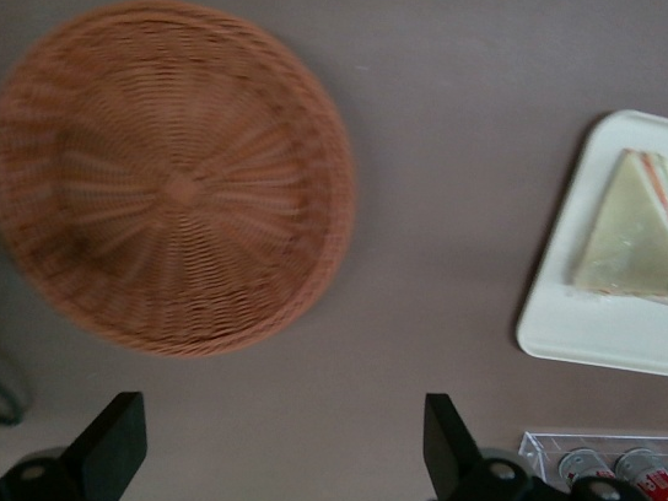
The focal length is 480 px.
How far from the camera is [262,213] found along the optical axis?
0.431 m

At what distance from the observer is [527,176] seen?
0.460 metres

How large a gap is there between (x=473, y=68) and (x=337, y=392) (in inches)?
13.93

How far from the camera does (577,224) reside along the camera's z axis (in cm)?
48.1

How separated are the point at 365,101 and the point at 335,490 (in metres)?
0.448

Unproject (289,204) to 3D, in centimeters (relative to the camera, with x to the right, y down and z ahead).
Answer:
(-4.1, -4.2, 43.0)

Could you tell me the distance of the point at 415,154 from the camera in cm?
44.1

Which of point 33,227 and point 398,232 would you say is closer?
point 33,227

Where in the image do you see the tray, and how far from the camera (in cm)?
[615,339], 53.2 cm

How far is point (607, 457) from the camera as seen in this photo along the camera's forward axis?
586 mm

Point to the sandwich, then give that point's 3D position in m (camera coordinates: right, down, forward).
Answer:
(646,229), at (0.303, -0.021, 0.466)

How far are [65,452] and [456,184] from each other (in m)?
0.403

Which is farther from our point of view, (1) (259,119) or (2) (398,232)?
(2) (398,232)

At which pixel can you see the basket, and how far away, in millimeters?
[174, 174], 414 millimeters

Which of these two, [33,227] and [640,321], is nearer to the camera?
[33,227]

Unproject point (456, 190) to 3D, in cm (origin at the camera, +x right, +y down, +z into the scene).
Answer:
(11.7, -5.7, 45.8)

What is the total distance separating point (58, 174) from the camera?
40.5 cm

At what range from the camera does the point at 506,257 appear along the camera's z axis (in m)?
0.487

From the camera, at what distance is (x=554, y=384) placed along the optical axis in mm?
548

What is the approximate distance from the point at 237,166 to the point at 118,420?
1.026 feet
